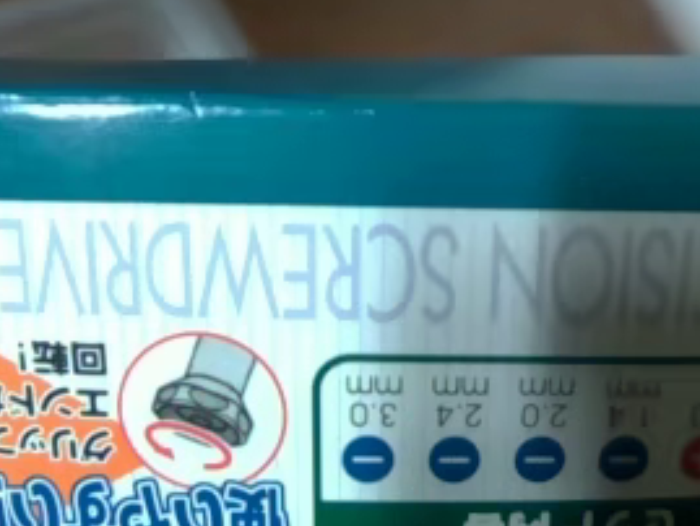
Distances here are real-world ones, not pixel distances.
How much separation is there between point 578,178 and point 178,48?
381 mm

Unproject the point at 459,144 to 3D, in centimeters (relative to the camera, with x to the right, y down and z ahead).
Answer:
(0.7, -0.8, 5.4)

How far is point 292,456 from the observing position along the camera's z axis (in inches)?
2.39

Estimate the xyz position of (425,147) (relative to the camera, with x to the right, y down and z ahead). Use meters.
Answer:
(0.005, -0.007, 0.054)

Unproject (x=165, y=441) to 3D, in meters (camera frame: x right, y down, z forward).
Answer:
(-0.013, 0.013, 0.061)

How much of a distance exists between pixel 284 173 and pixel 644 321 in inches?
1.04

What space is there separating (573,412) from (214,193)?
0.029 meters

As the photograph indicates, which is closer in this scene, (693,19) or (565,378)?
(565,378)

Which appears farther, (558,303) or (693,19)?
(693,19)

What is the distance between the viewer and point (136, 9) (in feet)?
1.357

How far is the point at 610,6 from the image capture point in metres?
0.475

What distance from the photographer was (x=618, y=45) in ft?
1.532

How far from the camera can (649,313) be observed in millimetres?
57

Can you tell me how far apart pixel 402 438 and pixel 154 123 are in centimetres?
2.7

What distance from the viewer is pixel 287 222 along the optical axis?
0.185 ft

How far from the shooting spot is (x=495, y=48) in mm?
448

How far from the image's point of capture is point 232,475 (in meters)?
0.062

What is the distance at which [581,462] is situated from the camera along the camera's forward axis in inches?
2.36

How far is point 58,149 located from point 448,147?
2.5cm
